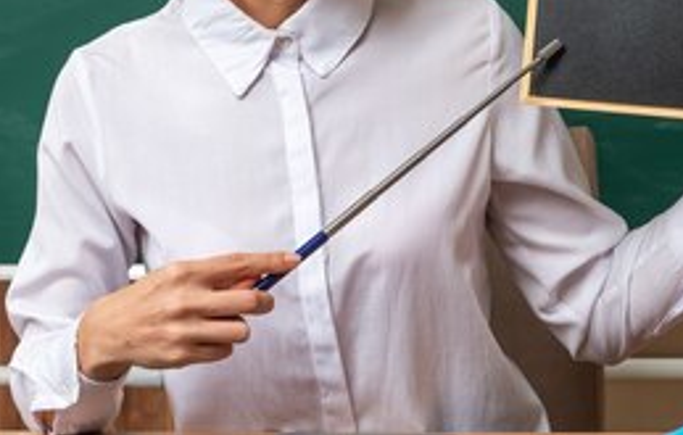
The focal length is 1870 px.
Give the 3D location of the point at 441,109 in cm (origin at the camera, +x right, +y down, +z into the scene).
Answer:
(10, -11, 194)

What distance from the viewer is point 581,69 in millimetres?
1638

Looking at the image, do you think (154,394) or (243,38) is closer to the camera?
(243,38)

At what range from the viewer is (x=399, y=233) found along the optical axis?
6.18 feet

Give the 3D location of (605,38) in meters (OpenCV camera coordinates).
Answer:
(0.23, -0.16, 1.63)

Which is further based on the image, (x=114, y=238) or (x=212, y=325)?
(x=114, y=238)

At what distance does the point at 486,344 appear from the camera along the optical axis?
1.96m

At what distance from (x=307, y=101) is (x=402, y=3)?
163mm

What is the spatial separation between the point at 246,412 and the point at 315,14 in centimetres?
42

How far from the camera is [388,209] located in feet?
6.20

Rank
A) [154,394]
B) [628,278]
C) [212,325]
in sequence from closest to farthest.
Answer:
[212,325] < [628,278] < [154,394]

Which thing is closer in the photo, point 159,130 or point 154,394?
point 159,130

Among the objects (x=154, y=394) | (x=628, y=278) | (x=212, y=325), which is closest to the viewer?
(x=212, y=325)

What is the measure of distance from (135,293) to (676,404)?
169cm

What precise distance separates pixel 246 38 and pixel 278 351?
0.32 meters

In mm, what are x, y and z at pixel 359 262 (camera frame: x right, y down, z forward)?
(19, 45, 1883)

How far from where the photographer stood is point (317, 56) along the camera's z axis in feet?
6.33

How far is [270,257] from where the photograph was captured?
154 centimetres

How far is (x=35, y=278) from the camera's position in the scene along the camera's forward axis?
74.0 inches

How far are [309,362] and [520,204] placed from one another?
28 centimetres

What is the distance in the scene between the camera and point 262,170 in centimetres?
192

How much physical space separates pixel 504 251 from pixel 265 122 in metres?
0.30

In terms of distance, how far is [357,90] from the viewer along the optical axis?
1.93 metres
